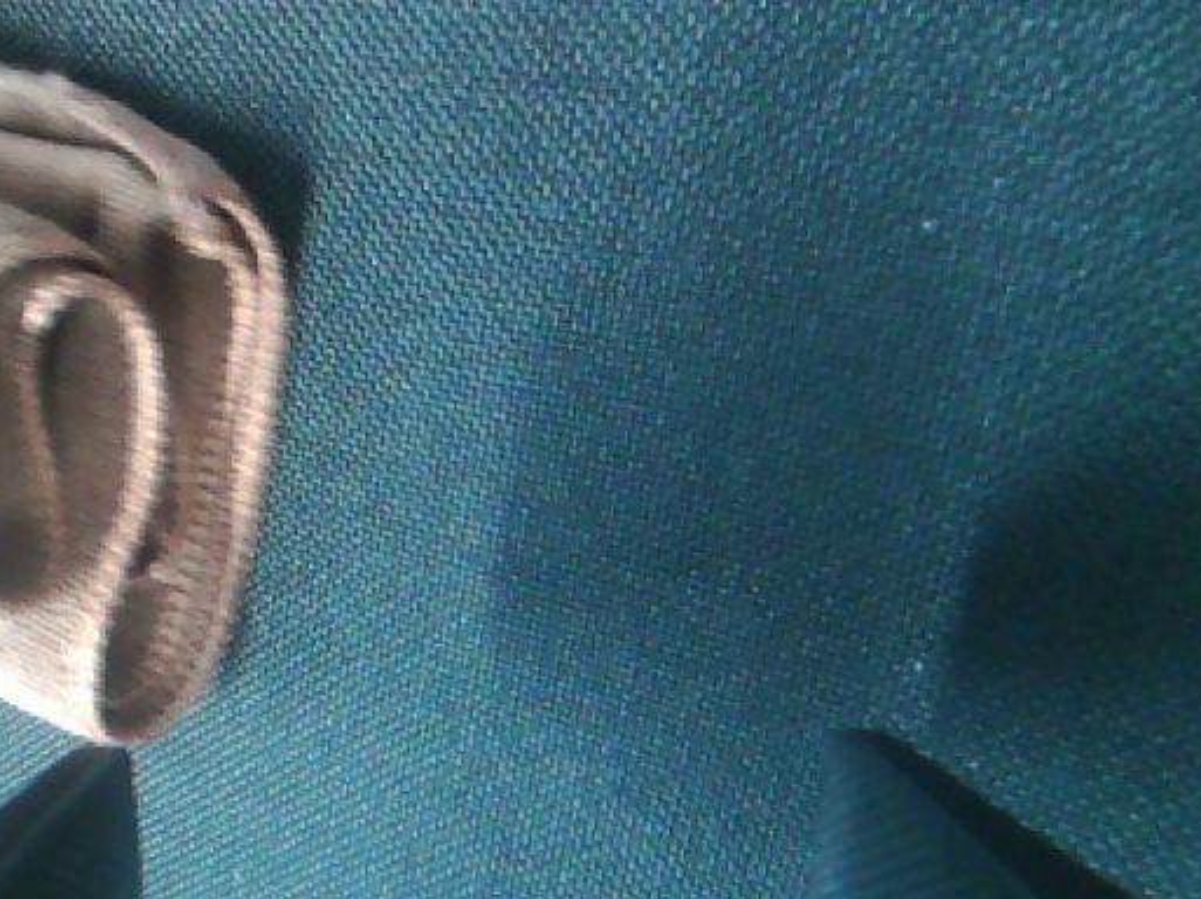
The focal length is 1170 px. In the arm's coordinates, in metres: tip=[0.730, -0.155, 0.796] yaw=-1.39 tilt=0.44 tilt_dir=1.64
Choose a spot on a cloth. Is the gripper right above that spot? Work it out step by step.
Cloth: at (745, 408)
Going straight down, the gripper lands at: (605, 658)
Offset right in the image ≈ 0.016 m
Offset up in the image ≈ 0.037 m
Image right, in the arm's axes = (cos(yaw), sin(yaw)) = (cos(-1.39), sin(-1.39)) = (0.180, -0.984)
Image up, in the arm's axes = (-sin(yaw), cos(yaw)) = (0.984, 0.180)
Move = offset right · image right + offset up · image up = 0.016 · (0.180, -0.984) + 0.037 · (0.984, 0.180) = (0.039, -0.009) m
Goal = tip + move = (0.730, -0.155) + (0.039, -0.009) = (0.769, -0.164) m
Length of the move = √(0.039² + (-0.009)²) = 0.040 m
Lined up (within 0.02 m)? 0.040 ≥ 0.02, so no
